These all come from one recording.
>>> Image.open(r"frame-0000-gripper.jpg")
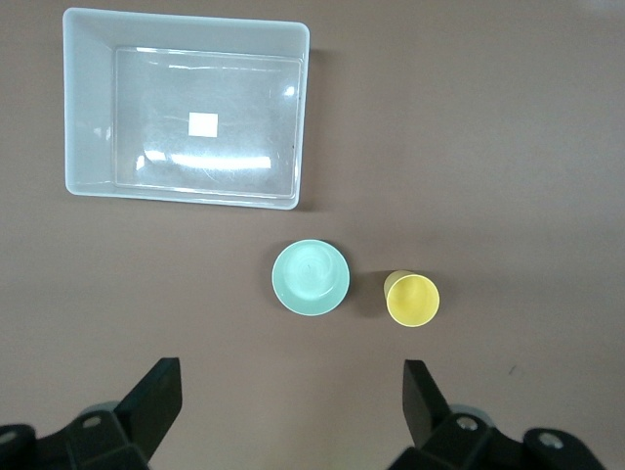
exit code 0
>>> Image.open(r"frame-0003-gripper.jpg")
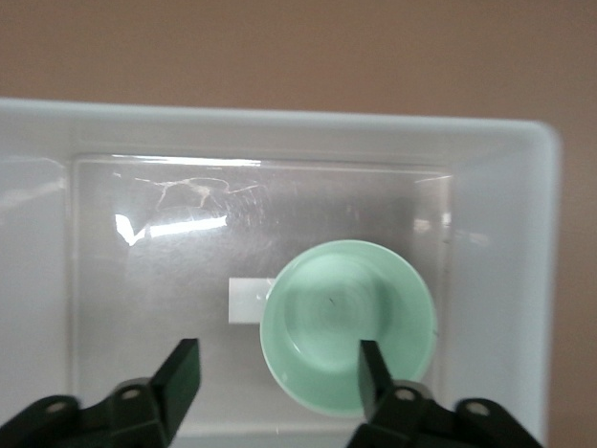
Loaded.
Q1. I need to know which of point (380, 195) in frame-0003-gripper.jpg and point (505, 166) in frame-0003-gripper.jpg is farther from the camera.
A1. It's point (380, 195) in frame-0003-gripper.jpg.

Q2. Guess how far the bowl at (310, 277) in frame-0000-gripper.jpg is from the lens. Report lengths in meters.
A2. Estimated at 0.620 metres.

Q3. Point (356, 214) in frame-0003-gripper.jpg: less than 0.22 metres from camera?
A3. Nope

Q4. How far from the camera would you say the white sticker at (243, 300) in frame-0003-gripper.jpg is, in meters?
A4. 0.287 metres.

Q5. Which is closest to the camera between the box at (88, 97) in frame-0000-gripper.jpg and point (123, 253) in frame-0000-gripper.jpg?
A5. The box at (88, 97) in frame-0000-gripper.jpg is in front.

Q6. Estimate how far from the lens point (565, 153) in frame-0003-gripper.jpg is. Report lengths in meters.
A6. Close to 0.303 metres.

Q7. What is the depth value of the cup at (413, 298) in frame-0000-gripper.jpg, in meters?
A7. Depth: 0.573 metres.

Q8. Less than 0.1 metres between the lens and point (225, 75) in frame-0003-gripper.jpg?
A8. Nope

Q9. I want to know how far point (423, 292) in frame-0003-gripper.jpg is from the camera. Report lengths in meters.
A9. The camera is 0.254 metres from point (423, 292) in frame-0003-gripper.jpg.

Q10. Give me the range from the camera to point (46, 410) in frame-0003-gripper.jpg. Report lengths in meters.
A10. That's 0.101 metres.

